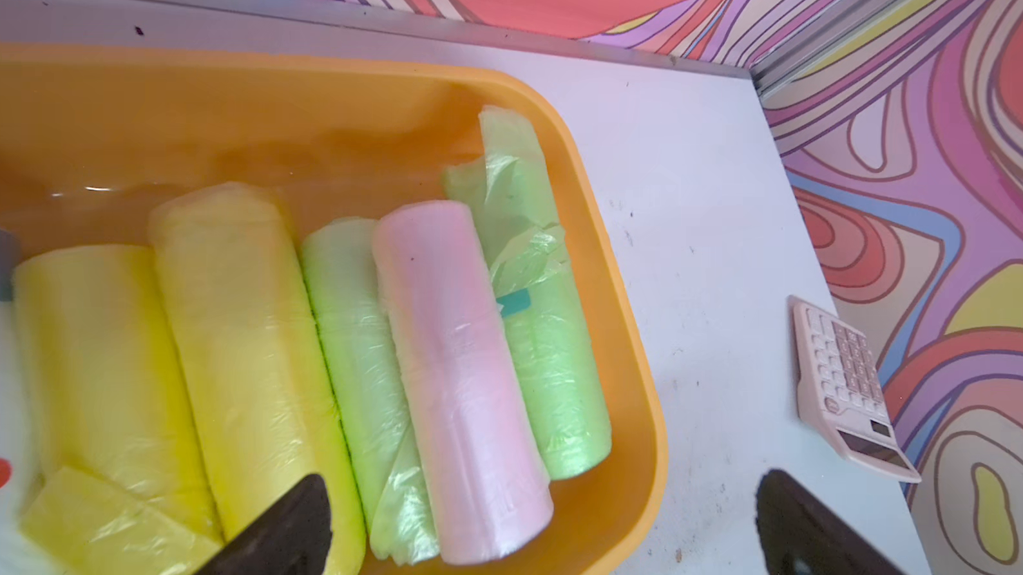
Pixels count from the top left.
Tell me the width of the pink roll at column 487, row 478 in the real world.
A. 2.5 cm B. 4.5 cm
B
